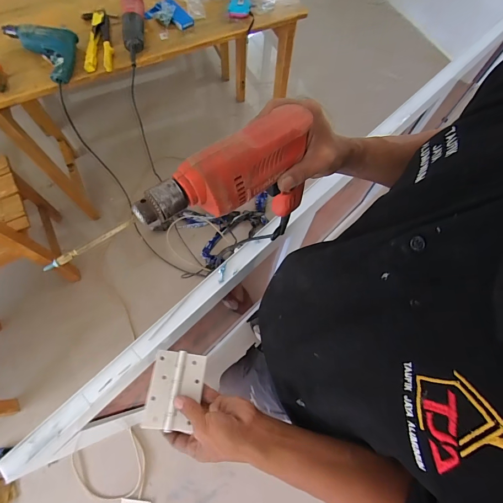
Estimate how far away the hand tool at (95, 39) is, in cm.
94.9
